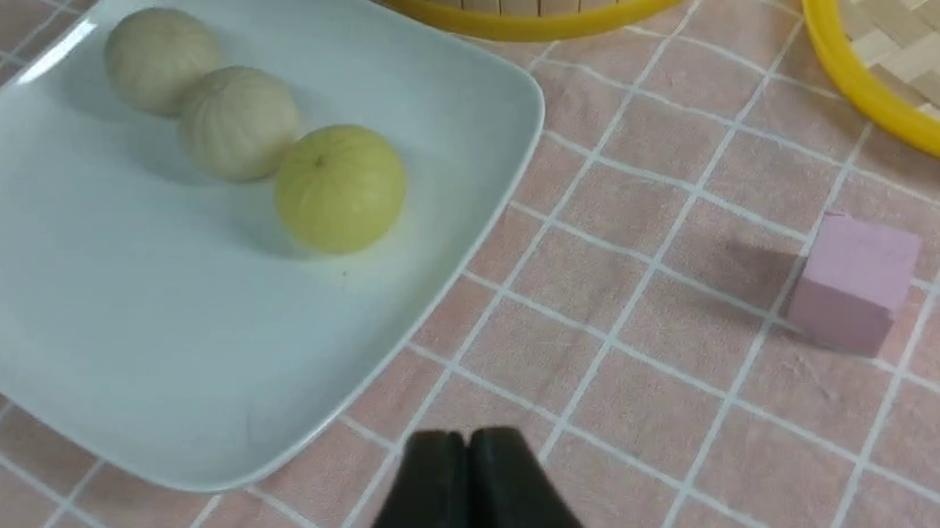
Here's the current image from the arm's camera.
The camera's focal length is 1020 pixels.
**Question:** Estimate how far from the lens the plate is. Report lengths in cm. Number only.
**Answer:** 42.2

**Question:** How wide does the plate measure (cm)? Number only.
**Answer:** 24.2

